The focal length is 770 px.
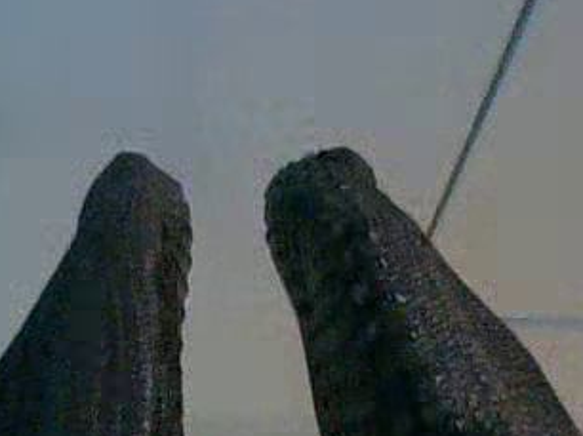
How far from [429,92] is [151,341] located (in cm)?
31.1

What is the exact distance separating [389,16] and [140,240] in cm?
26.6

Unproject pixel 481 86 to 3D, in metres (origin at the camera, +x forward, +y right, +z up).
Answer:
(0.362, 0.086, 0.061)

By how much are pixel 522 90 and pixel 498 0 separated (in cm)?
5.7

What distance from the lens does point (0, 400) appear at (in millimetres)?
65

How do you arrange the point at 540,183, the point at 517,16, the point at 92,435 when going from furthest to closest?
the point at 540,183 > the point at 517,16 > the point at 92,435

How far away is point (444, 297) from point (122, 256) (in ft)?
0.100

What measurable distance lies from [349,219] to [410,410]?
0.074 ft

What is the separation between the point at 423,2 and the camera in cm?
32.0

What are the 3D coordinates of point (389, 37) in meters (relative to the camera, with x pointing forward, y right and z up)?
(0.333, 0.042, 0.078)

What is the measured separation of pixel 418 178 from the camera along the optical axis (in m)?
0.411

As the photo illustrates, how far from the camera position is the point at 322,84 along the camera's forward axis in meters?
0.353

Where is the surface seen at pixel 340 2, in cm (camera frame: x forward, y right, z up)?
(31.5, 2.0, 8.9)

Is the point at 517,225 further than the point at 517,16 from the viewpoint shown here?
Yes

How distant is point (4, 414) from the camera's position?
6.4cm

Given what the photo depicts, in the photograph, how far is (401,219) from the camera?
0.087m

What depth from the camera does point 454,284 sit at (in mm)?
78

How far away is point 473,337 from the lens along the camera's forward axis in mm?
71

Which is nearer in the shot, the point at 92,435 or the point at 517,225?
the point at 92,435

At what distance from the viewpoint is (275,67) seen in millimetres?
342

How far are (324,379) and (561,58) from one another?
306 millimetres

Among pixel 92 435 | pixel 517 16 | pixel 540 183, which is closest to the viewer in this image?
pixel 92 435
